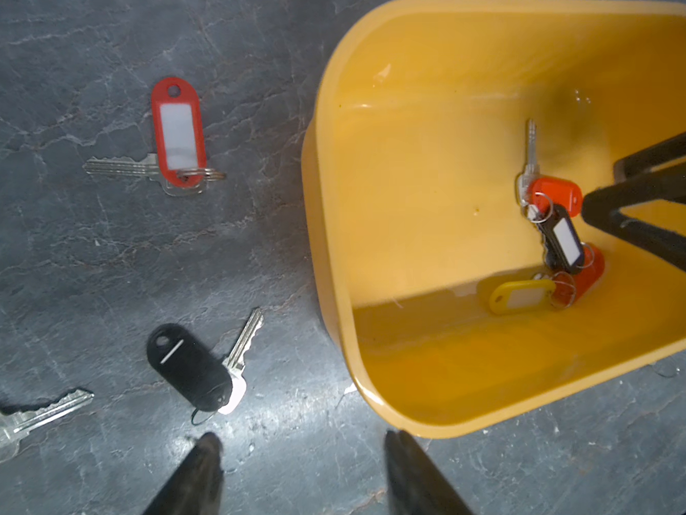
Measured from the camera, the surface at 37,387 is 6 in away.
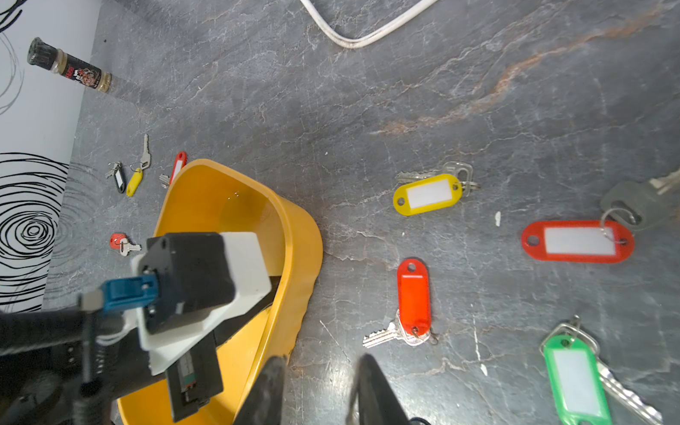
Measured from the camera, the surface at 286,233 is 8 in away.
